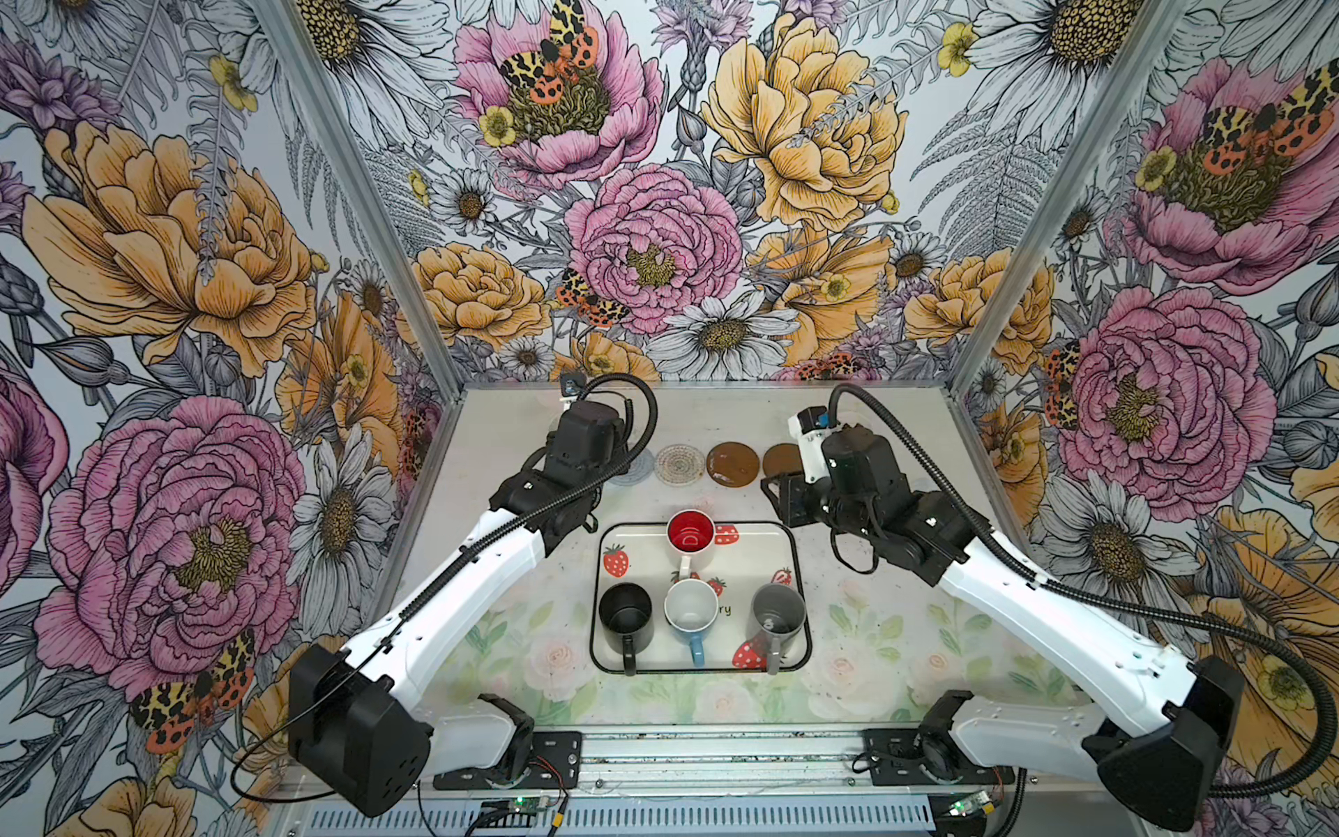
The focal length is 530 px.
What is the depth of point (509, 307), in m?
1.127
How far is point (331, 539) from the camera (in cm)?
85.1
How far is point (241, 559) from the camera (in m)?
0.676
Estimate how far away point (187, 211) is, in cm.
60.9
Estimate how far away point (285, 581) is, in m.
0.749
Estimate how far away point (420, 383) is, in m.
1.153
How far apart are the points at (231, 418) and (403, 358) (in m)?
0.438
